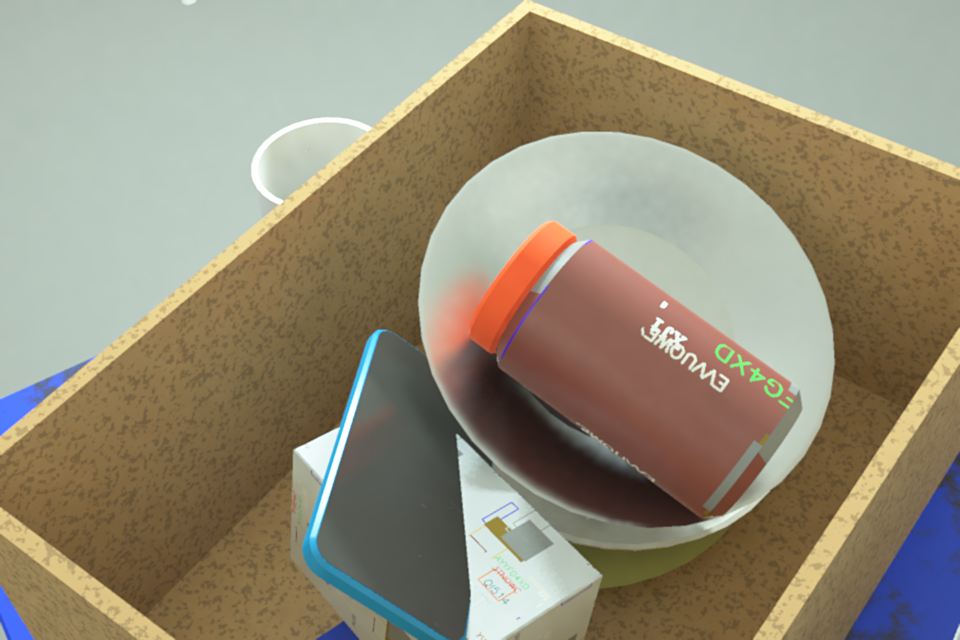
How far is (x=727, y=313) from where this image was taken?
630 millimetres

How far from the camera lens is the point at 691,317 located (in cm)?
54.2

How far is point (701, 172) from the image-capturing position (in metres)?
0.644

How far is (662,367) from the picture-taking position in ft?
1.717

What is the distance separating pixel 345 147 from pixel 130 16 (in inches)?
66.90

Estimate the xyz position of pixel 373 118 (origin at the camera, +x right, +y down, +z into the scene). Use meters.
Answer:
(-0.172, -0.326, 2.079)

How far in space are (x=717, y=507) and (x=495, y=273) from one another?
0.156 m

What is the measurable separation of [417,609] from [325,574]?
0.039 metres

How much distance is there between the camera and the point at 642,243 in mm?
637

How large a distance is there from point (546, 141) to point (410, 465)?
185 millimetres

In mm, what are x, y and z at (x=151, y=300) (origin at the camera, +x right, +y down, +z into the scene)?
(-467, -28, 1827)

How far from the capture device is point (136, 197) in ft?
6.482

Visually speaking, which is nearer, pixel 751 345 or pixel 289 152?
pixel 751 345

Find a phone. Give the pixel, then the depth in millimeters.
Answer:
[396, 498], 519 millimeters

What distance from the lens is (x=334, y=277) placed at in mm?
664

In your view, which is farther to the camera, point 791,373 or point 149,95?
point 149,95

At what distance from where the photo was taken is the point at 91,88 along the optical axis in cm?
216.5

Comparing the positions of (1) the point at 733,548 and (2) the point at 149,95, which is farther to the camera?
(2) the point at 149,95
